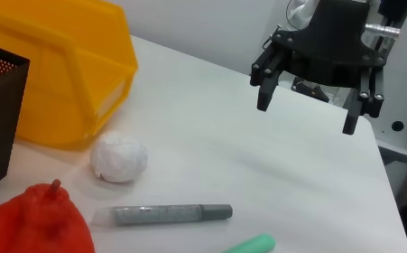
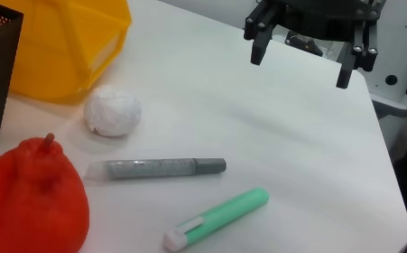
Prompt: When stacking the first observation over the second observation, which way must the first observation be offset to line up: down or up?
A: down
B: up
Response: B: up

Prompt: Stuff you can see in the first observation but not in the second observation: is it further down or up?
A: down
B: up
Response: B: up

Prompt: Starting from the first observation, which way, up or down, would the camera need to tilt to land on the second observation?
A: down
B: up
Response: A: down

